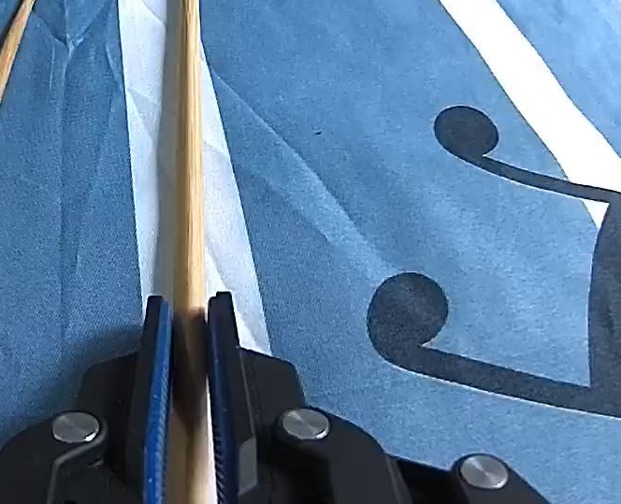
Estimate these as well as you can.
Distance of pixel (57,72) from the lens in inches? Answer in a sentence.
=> I'd estimate 6.8 inches.
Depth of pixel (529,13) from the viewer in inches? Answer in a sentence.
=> It's about 8.9 inches away.
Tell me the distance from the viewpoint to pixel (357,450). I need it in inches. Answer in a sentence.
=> Its depth is about 3.1 inches.
